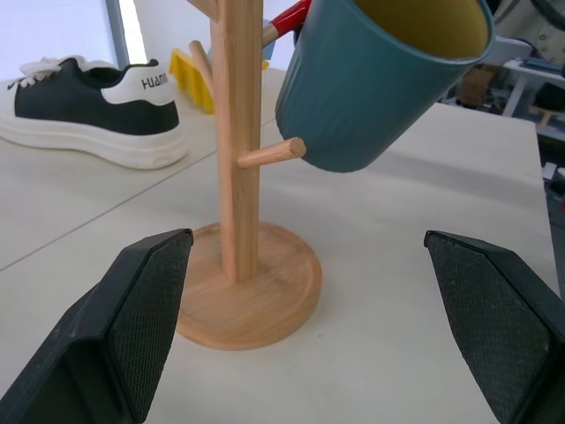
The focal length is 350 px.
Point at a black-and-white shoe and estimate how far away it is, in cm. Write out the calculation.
Position in the image: (89, 106)
Edge pixels: (92, 153), (96, 61)
Span in pixels = sqrt((96 - 92)**2 + (153 - 61)**2) = 92 px
Actual span ~ 10.2 cm
Distance from the camera = focal length * actual span / span in pixels = 350 * 10.2 / 92 = 38.8 cm
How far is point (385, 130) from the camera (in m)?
0.17
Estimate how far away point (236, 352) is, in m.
0.22
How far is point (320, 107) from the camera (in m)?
0.17
